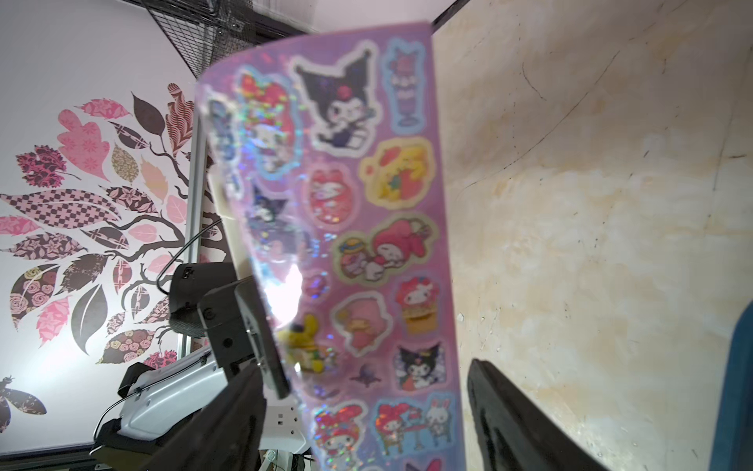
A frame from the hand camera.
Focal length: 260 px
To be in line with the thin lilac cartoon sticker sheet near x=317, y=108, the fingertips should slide 1.3 centimeters to the left.
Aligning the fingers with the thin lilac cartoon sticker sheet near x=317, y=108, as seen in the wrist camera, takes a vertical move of 8.3 centimeters up.
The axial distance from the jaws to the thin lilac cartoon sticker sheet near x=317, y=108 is 0.6 centimeters.
